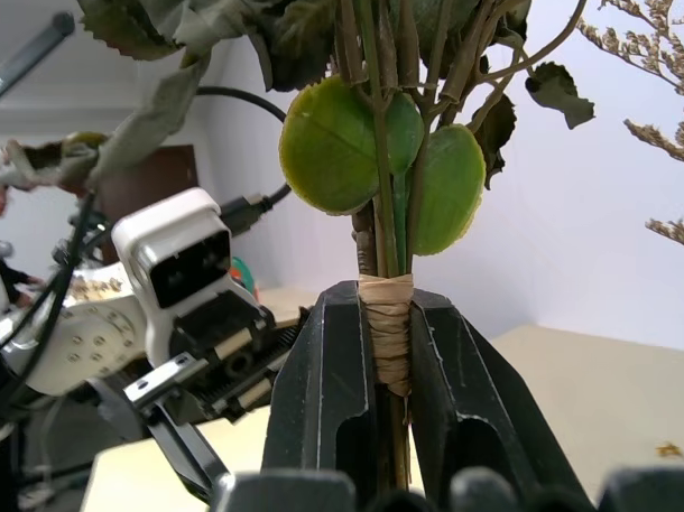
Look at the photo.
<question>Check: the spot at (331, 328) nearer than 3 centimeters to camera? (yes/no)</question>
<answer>No</answer>
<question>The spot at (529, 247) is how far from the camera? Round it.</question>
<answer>77 centimeters.</answer>
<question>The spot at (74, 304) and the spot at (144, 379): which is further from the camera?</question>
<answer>The spot at (74, 304), it's more distant.</answer>
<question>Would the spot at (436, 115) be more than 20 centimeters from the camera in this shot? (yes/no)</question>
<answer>No</answer>
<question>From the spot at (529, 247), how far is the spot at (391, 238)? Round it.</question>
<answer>About 75 centimeters, straight-line.</answer>
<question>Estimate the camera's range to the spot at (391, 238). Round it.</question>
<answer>Roughly 9 centimeters.</answer>
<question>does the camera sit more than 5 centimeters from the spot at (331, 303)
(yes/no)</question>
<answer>Yes</answer>
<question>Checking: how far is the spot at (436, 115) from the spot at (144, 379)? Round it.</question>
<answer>Just about 17 centimeters.</answer>
